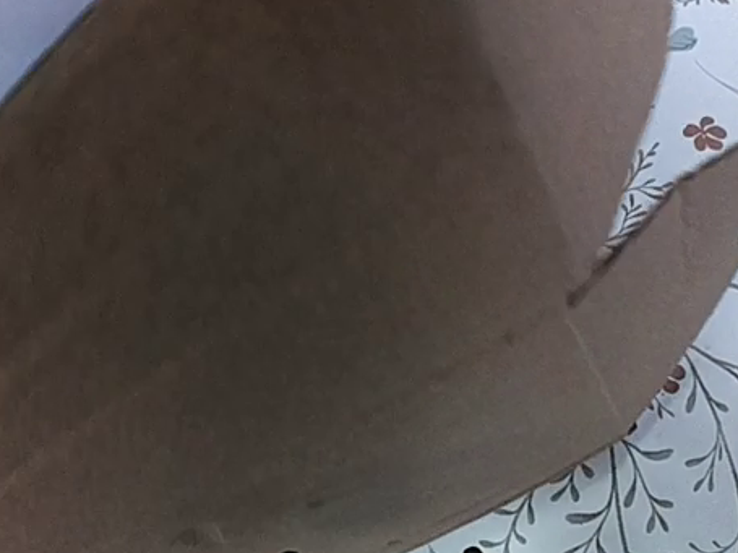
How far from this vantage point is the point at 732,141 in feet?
0.59

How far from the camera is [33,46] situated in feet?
1.60

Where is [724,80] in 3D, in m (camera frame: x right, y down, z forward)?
(0.147, -0.082, 0.187)

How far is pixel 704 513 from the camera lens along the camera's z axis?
0.15m

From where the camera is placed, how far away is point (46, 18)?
0.48m

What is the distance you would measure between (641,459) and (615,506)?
1.8 cm

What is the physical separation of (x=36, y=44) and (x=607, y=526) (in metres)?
0.65

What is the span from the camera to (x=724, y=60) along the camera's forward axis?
0.19 metres

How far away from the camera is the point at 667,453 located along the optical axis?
0.528ft

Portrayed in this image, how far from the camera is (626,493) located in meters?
0.16

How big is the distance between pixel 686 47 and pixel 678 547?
0.20m

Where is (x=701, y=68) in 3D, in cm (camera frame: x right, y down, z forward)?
(14.0, -8.8, 19.3)

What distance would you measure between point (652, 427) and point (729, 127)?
0.396 ft

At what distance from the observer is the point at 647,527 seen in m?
0.16

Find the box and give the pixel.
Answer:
[271, 260]
